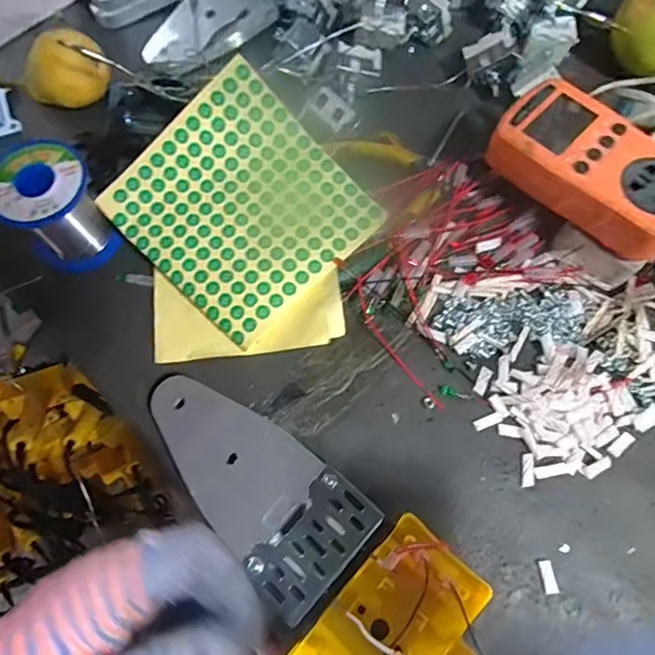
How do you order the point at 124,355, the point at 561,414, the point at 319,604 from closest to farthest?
the point at 319,604 < the point at 561,414 < the point at 124,355

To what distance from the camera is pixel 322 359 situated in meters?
0.338

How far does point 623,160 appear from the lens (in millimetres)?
312

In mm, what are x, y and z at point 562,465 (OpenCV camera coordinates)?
(146, 86, 308)

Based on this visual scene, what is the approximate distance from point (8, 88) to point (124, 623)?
1.456 feet

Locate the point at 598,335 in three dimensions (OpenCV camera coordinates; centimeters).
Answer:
(18.5, 0.5, 34.0)

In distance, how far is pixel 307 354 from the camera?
13.28 inches

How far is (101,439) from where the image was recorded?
3.279 ft

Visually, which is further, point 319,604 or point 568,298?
point 568,298

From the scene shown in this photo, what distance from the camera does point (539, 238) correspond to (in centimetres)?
36.5

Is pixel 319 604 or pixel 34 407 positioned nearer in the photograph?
pixel 319 604

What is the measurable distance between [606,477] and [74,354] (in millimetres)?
366

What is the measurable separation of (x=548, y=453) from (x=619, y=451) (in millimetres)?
46

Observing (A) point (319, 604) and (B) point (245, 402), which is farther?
(B) point (245, 402)

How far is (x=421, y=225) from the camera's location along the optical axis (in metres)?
0.361

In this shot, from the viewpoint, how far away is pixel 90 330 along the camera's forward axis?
1.159 ft

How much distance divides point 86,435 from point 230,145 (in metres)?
0.803

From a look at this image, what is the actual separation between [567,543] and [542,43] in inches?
14.52

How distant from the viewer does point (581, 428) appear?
0.308m

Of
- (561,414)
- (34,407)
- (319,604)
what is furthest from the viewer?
(34,407)

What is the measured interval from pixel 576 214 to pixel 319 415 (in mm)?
211

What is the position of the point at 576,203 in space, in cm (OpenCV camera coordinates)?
(15.8, -7.9, 31.8)

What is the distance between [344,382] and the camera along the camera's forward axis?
0.331m
